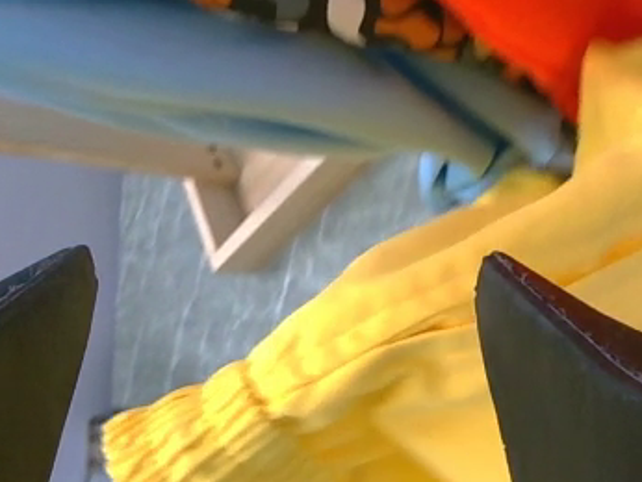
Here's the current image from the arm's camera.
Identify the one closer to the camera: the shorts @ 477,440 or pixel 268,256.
Looks like the shorts @ 477,440.

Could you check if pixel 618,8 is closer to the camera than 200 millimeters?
No.

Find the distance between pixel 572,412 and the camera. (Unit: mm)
Maybe 97 millimeters.

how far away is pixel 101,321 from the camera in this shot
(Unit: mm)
902 millimeters or so.

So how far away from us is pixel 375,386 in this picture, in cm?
About 19.6 centimeters from the camera.

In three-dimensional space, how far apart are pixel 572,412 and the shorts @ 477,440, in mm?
Best guess: 115 millimeters.

